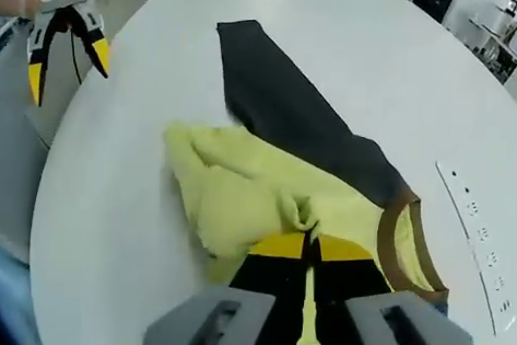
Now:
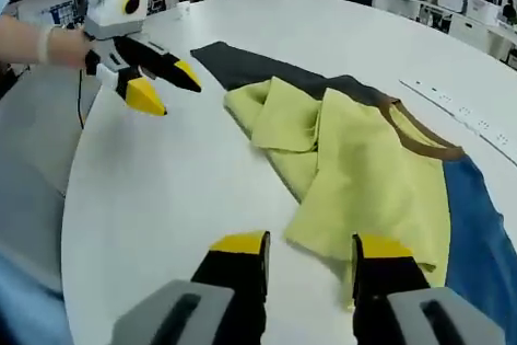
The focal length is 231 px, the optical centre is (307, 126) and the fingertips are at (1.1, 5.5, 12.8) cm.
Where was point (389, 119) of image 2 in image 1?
[388, 233]
